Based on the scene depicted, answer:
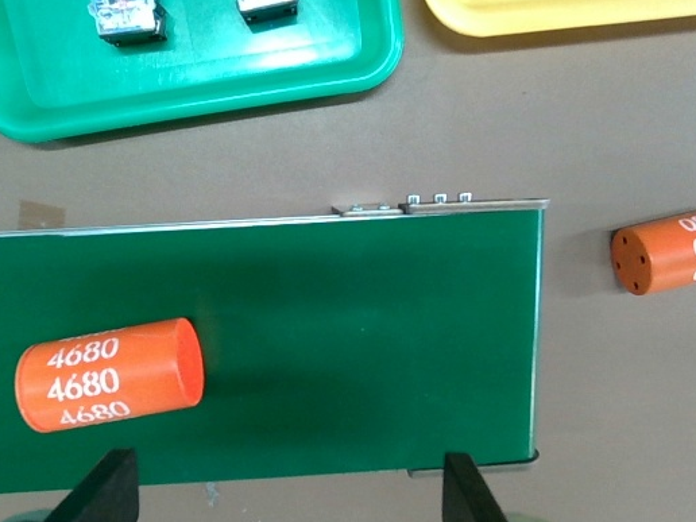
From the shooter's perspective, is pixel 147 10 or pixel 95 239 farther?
pixel 147 10

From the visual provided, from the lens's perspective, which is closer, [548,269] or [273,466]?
[273,466]

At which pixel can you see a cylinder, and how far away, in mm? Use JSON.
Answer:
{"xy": [108, 374], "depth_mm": 225}

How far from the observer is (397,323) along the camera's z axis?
290 millimetres

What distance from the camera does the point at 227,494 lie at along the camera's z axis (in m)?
0.37

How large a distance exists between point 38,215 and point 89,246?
9.4 centimetres

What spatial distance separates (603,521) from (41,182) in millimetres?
474

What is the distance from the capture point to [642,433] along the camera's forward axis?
0.39 meters

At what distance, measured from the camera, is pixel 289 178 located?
0.34 meters

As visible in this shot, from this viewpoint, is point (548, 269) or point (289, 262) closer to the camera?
point (289, 262)

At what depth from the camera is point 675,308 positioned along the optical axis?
1.236 feet

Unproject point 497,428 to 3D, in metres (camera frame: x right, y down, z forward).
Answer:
(0.088, 0.099, 0.307)

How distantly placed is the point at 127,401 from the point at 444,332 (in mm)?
168

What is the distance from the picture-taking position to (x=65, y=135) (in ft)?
1.00

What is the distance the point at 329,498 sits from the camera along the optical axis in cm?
38.1

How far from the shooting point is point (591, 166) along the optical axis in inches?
13.94

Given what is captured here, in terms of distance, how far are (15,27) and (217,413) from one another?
0.863ft

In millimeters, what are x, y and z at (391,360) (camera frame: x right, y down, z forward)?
(24, 56, 293)
